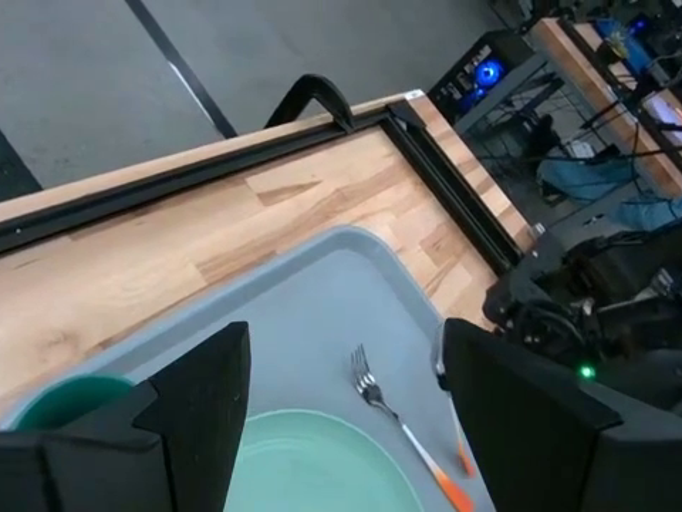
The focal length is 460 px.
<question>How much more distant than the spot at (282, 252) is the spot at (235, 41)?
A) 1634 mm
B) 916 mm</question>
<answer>A</answer>
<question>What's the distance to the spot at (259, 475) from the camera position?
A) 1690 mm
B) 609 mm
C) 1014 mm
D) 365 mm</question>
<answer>D</answer>
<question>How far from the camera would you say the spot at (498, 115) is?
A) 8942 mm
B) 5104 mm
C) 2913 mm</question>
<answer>C</answer>
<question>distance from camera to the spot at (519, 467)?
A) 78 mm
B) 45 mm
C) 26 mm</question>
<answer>A</answer>
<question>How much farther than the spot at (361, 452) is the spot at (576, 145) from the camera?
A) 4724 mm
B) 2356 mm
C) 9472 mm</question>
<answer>B</answer>
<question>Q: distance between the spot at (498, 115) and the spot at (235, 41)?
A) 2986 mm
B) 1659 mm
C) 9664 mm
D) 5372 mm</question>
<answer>B</answer>
